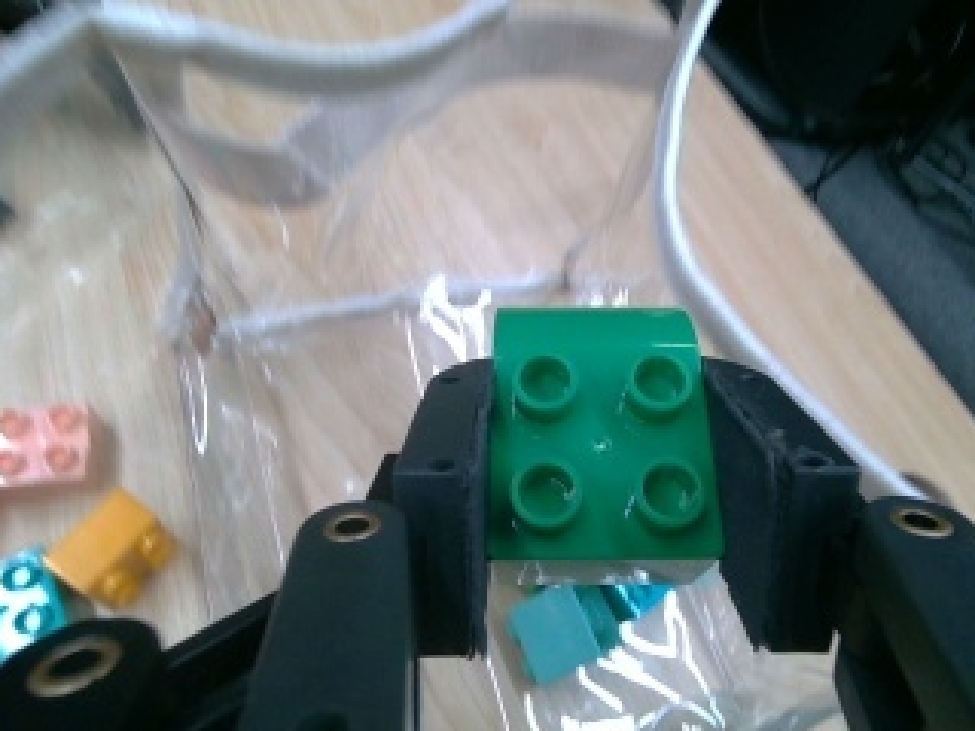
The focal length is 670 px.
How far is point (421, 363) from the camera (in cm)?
32.4
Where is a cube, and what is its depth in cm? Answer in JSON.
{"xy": [114, 549], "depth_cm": 22.2}
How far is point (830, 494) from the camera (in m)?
0.07
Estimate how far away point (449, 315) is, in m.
0.34
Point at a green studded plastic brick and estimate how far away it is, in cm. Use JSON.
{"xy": [604, 494], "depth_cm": 9.0}
